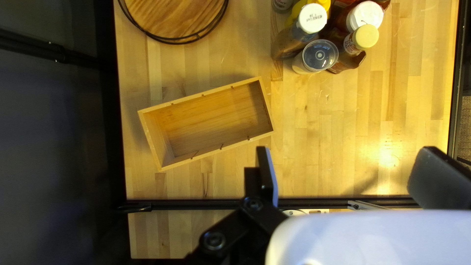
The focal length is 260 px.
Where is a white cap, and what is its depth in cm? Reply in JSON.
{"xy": [313, 14], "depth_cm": 37.5}
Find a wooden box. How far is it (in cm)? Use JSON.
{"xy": [206, 122], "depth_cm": 60.2}
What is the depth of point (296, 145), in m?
0.610
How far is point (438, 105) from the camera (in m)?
0.590
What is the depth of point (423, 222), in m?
0.076
